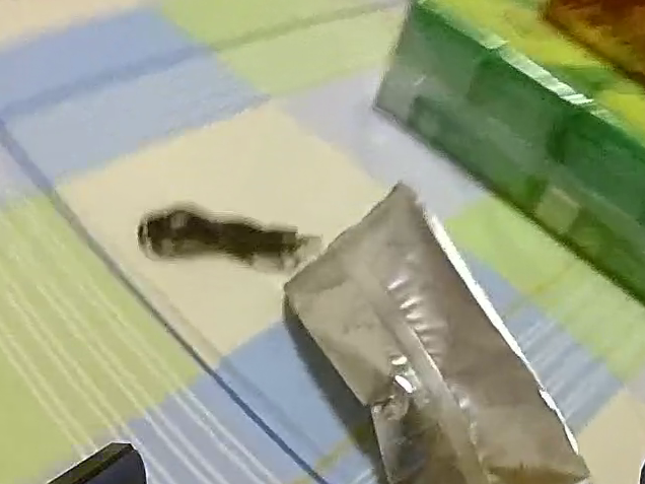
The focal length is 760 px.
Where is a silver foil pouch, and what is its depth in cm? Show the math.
Pixel: (488, 477)
Edge pixels: (372, 419), (515, 346)
Apparent size = sqrt((515 - 372)**2 + (419 - 346)**2) = 161 px
Real size ~ 6.9 cm
Depth = focal length * real size / apparent size = 760 * 6.9 / 161 = 32.6 cm
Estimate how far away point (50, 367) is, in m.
0.308
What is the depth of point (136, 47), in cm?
48.8
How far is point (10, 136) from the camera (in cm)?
39.6
